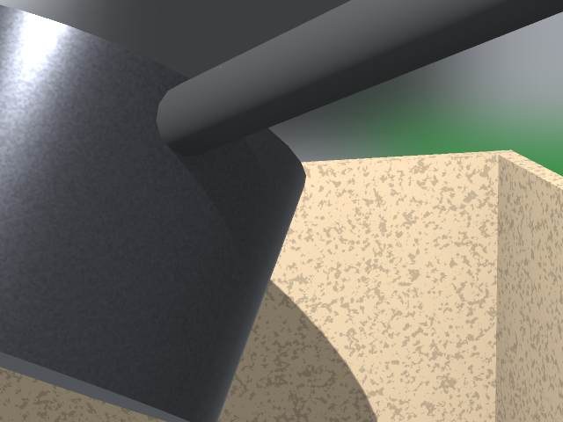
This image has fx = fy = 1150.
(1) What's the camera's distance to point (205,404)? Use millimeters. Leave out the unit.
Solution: 370
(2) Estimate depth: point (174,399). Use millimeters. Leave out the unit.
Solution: 352
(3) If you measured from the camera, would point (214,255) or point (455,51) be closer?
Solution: point (455,51)
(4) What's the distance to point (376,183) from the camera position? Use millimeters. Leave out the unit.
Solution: 517
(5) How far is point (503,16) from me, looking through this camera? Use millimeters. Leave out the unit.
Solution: 244
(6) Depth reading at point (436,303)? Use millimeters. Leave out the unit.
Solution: 534
